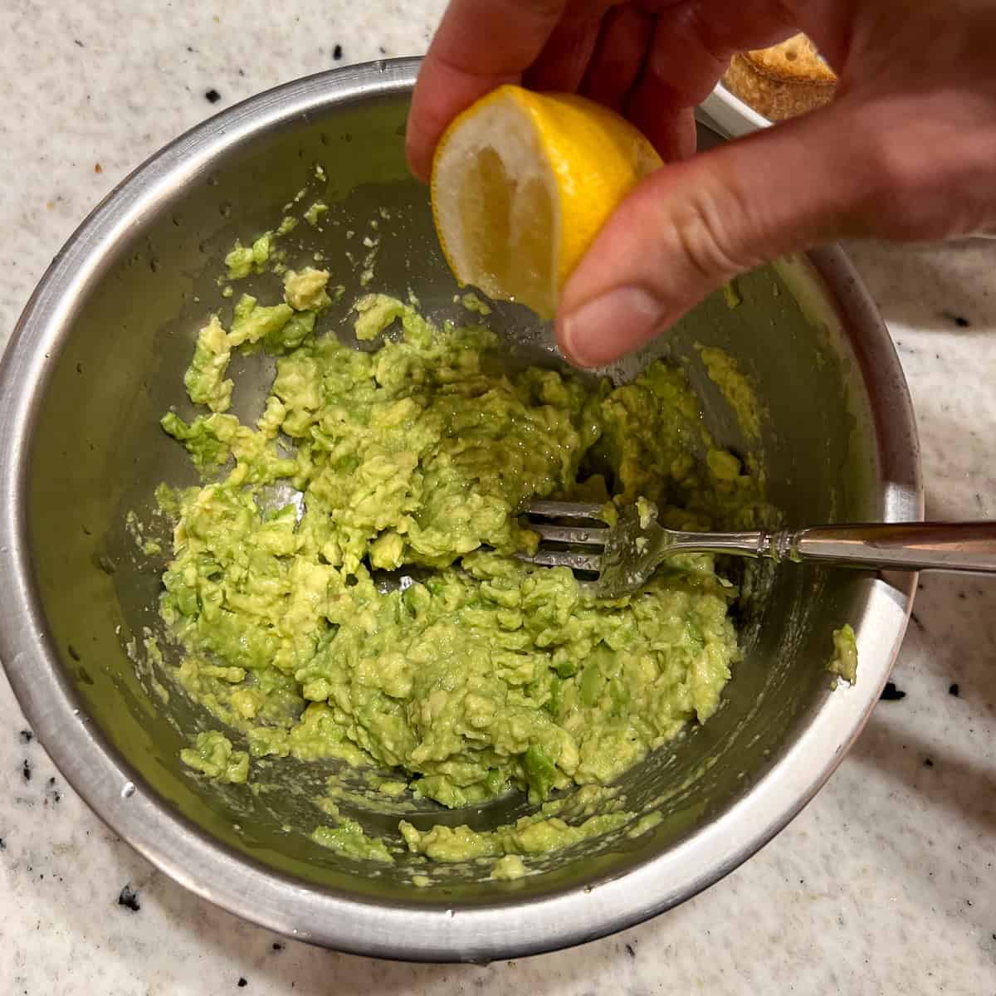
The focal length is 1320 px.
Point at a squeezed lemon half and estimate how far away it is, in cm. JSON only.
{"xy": [531, 189], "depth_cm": 26.5}
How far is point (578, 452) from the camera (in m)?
0.355
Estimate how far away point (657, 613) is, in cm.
32.9
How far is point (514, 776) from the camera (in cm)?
32.3
